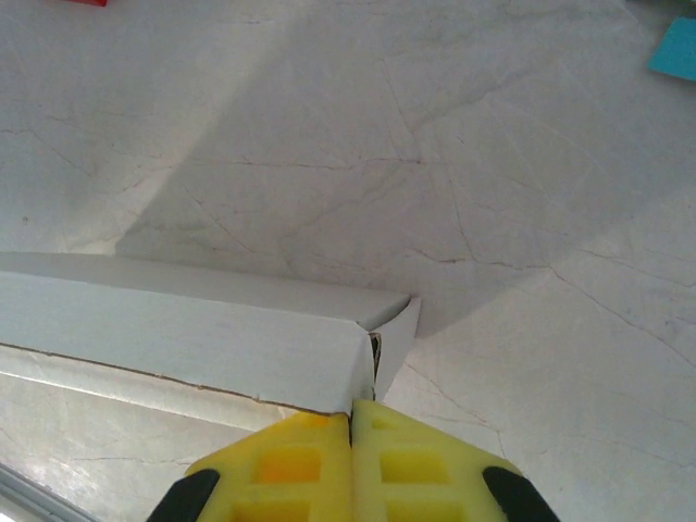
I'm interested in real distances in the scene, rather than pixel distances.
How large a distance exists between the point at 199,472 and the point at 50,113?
0.310m

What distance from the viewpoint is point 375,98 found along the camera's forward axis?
22.6 centimetres

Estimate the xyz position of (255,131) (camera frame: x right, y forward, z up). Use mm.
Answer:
(-50, 245, 76)

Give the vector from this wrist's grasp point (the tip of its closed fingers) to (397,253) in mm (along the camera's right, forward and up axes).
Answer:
(27, 133, 40)

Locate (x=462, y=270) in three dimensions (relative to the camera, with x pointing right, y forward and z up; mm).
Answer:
(61, 218, -4)

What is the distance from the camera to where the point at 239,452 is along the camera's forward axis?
0.225 ft

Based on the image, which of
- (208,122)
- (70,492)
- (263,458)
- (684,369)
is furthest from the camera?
(70,492)

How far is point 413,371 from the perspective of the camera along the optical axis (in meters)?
0.226

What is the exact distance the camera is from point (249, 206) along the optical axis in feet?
0.812

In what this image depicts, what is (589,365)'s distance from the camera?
0.204 meters

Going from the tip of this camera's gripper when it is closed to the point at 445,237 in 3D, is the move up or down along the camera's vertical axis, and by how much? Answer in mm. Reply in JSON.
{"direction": "up", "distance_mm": 48}

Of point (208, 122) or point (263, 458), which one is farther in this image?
point (208, 122)

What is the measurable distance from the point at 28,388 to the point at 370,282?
0.256 metres

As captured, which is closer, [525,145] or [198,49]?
[525,145]

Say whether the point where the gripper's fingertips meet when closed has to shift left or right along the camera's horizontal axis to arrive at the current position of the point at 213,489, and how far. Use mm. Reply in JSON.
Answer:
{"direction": "left", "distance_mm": 19}

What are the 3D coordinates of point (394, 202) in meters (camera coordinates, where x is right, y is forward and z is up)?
(0.027, 0.226, 0.031)

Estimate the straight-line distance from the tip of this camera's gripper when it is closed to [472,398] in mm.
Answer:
146

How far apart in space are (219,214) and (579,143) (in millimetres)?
195

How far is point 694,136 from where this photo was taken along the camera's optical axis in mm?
189

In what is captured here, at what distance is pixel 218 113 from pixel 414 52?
0.117 meters

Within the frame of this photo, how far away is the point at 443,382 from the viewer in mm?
222

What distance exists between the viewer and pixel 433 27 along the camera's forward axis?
8.54 inches

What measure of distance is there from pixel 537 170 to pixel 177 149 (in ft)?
0.667

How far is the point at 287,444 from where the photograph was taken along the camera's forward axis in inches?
2.81

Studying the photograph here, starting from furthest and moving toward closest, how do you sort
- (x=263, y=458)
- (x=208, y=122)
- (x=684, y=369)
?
(x=208, y=122)
(x=684, y=369)
(x=263, y=458)

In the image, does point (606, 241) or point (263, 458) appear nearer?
point (263, 458)

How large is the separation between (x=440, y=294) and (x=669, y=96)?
136 mm
